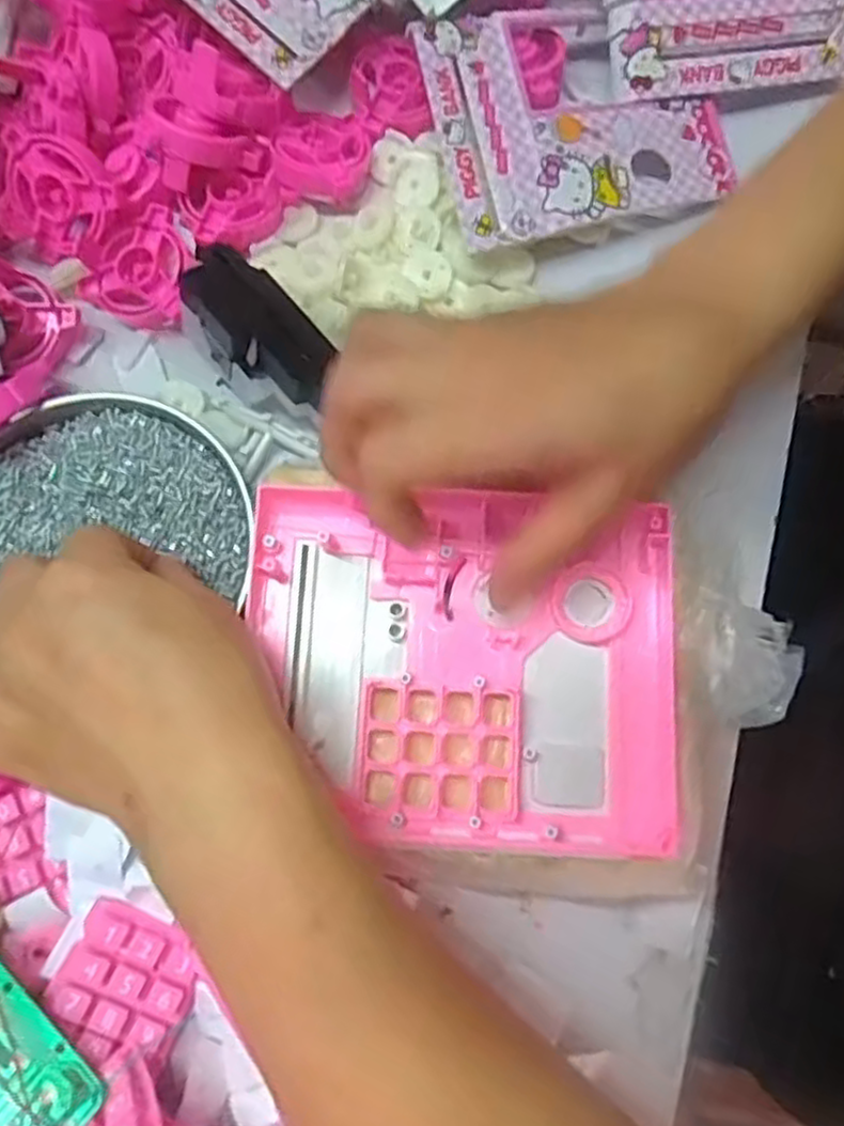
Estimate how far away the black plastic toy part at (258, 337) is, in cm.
33.7
